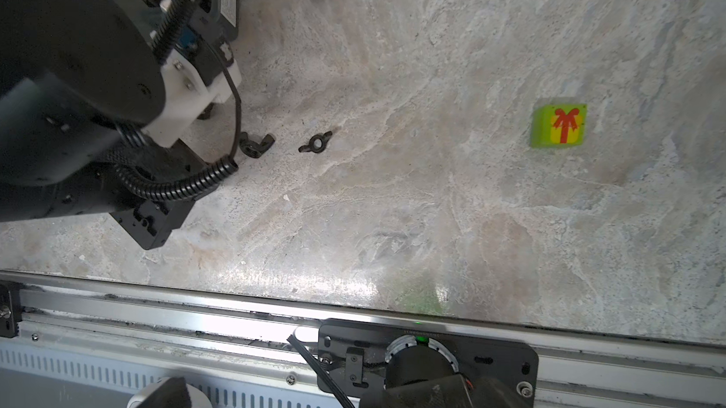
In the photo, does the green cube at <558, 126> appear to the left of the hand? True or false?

false

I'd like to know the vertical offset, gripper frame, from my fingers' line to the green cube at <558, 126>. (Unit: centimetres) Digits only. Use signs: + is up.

4.8

